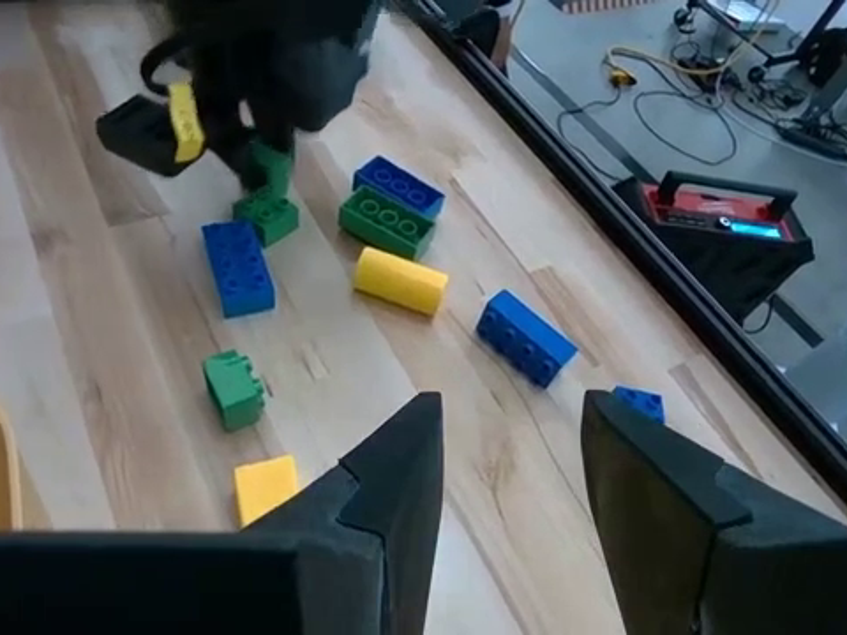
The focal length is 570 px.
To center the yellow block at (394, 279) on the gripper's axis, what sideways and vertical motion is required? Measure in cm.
5.0 centimetres left and 5.3 centimetres down
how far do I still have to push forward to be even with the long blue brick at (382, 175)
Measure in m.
approximately 0.359 metres
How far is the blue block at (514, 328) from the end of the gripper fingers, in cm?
approximately 26.5 centimetres
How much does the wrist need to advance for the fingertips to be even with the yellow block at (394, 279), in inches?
approximately 10.7 inches
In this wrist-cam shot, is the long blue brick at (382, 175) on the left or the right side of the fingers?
left
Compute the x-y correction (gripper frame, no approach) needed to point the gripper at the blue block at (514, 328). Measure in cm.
2.9 centimetres right and 8.0 centimetres down
